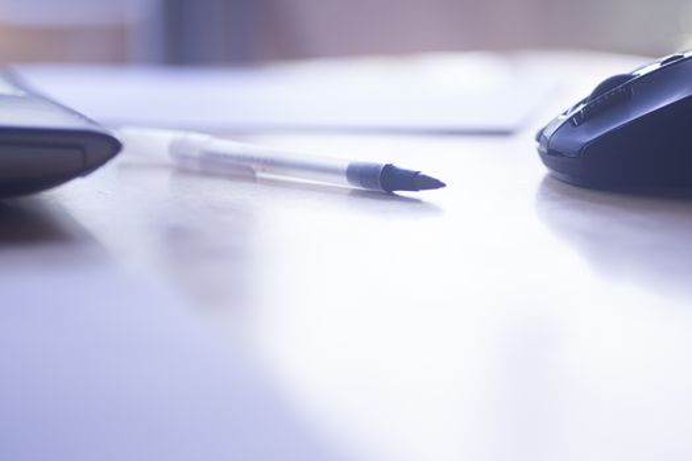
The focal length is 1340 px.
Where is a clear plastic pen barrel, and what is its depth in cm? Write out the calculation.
Position in the image: (255, 161)
Endpoints: (170, 148), (347, 175)
Apparent size = sqrt((347 - 170)^2 + (175 - 148)^2) = 179 px
Real size ≈ 6.4 cm
Depth = focal length * real size / apparent size = 1340 * 6.4 / 179 = 47.9 cm
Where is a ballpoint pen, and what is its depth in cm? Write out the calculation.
Position in the image: (274, 162)
Endpoints: (121, 136), (443, 186)
Apparent size = sqrt((443 - 121)^2 + (186 - 136)^2) = 326 px
Real size ≈ 11.5 cm
Depth = focal length * real size / apparent size = 1340 * 11.5 / 326 = 47.3 cm
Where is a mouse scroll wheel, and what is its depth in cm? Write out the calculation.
Position in the image: (609, 84)
Endpoints: (589, 96), (629, 74)
Apparent size = sqrt((629 - 589)^2 + (96 - 74)^2) = 46 px
Real size ≈ 1.6 cm
Depth = focal length * real size / apparent size = 1340 * 1.6 / 46 = 46.6 cm
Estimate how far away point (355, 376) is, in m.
0.311
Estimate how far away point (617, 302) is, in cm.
34.7
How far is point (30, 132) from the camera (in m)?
0.392
